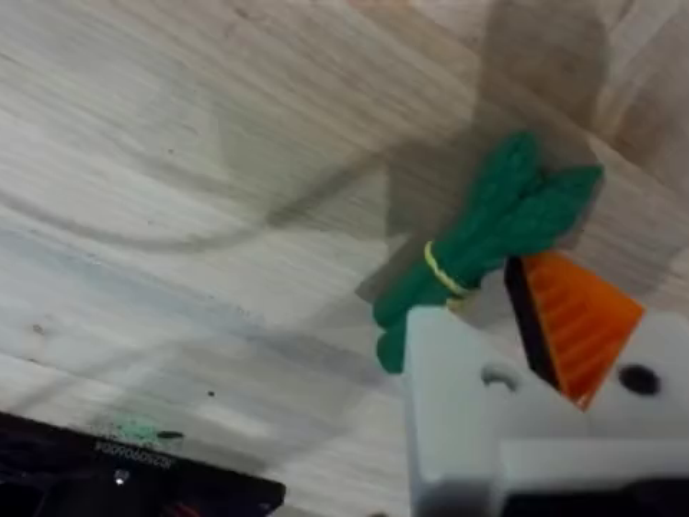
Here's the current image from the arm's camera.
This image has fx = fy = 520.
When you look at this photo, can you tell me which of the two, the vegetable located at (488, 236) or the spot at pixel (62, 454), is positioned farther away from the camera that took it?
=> spot at pixel (62, 454)
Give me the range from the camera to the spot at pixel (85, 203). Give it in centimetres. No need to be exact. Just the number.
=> 20
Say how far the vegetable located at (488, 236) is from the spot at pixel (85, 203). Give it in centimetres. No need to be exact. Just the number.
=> 15
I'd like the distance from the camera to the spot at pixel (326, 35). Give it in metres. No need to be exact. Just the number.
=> 0.15
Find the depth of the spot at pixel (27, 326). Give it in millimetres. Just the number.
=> 240
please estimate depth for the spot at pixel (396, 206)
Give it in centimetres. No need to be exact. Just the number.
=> 19
